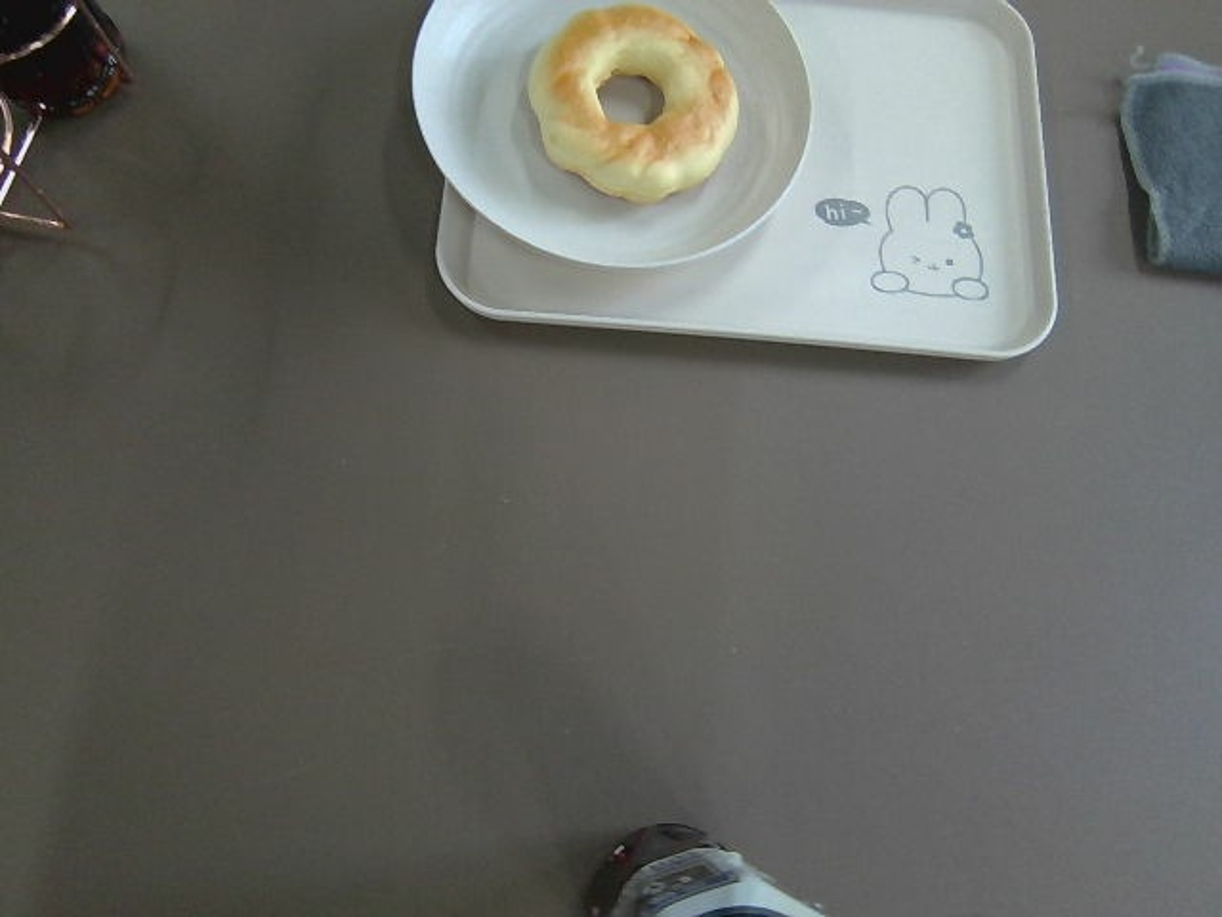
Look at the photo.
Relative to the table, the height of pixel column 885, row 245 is 0.0 cm.
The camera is 39.9 cm above the table.
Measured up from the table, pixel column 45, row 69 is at 3.9 cm.
